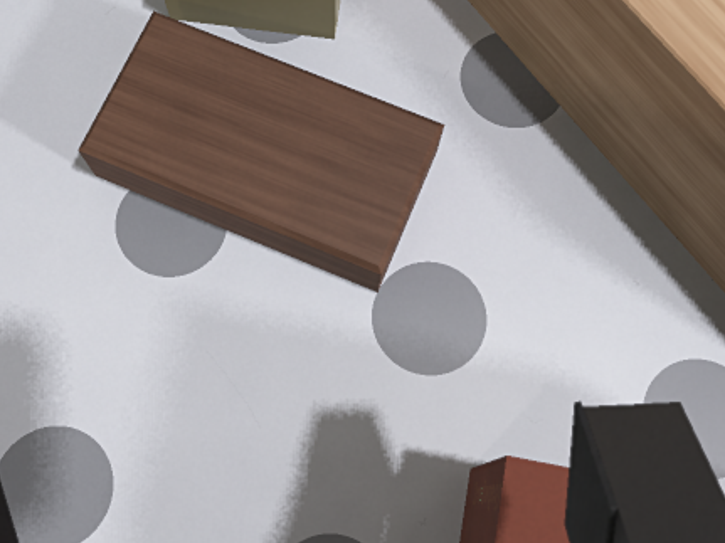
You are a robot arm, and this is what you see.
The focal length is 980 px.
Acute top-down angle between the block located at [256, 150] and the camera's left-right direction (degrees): 23°
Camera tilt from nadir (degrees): 14°
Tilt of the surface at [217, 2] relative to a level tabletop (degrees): 90°
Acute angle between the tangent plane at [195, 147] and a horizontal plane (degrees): 0°
